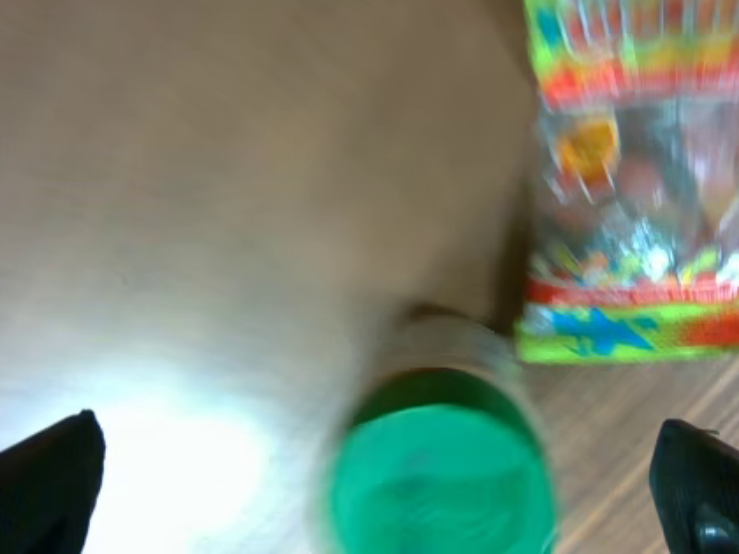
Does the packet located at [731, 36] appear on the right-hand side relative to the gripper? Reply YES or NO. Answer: YES
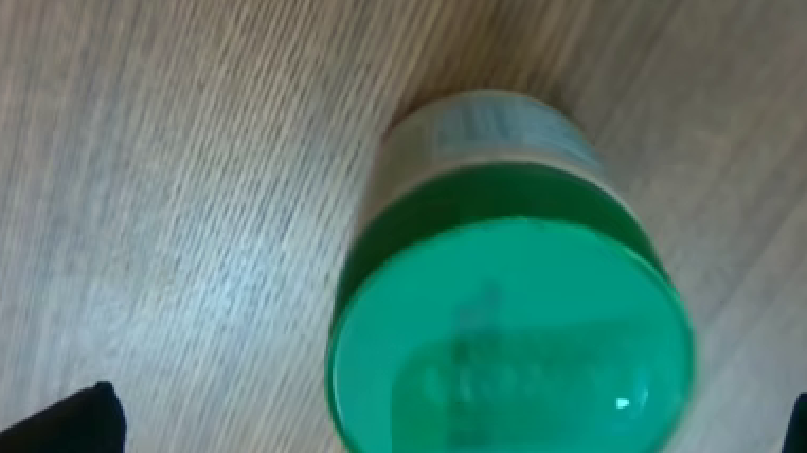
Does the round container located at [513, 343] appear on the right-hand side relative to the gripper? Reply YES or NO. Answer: YES
